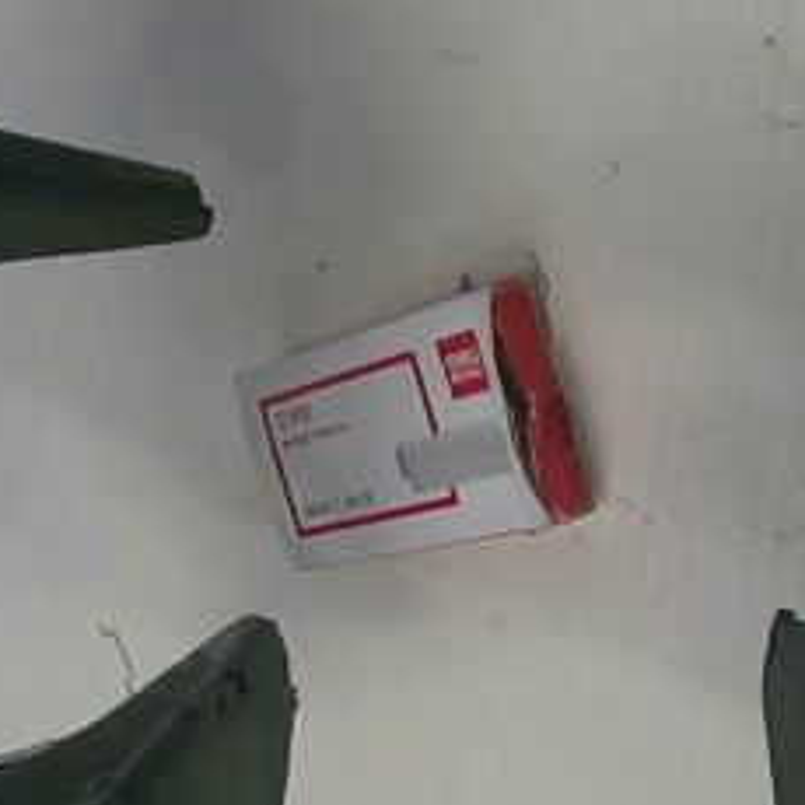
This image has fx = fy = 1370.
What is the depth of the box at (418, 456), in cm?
23.2
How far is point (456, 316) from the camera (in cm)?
21.8
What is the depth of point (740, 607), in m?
0.209
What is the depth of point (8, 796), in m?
0.093
